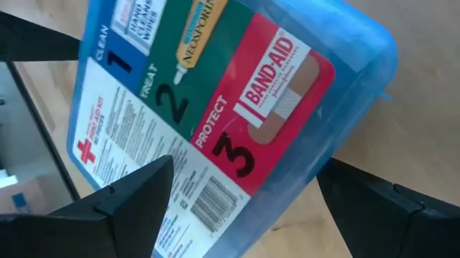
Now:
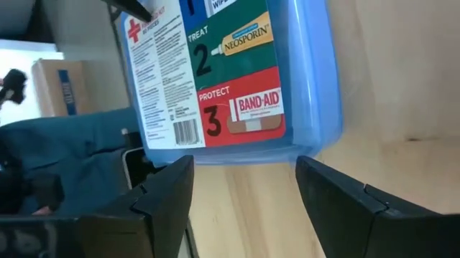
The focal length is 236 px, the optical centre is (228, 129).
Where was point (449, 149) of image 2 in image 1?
[300, 226]
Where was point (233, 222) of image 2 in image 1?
out of view
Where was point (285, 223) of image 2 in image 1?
out of view
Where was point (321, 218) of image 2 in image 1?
on the gripper
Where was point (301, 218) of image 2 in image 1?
out of view
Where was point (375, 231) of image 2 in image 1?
on the gripper
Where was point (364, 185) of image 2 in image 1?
on the gripper
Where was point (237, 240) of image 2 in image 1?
out of view
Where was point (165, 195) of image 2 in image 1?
on the gripper
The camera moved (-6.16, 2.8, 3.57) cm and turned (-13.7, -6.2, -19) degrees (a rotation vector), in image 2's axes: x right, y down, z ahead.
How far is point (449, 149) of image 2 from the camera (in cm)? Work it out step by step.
Match in image 1: (300, 226)
Lens distortion: small
Without the rotation = (300, 226) rotated by (13.7, 6.2, 19) degrees = (296, 189)
Shift in x = 296 - 449 = -153 px
Pixels from centre = 296 - 228 = 68 px
Depth = (focal length * move right - pixels from centre * move ahead) / shift = (236 * (-6.16) - 68 * 3.57) / (-153) = (-1453.76 - 242.76) / (-153) = -1696.52 / (-153) = 11.1 cm
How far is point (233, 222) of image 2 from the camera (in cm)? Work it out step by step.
Match in image 1: out of view, so can't triangulate
Depth by eye ~ 22.6 cm
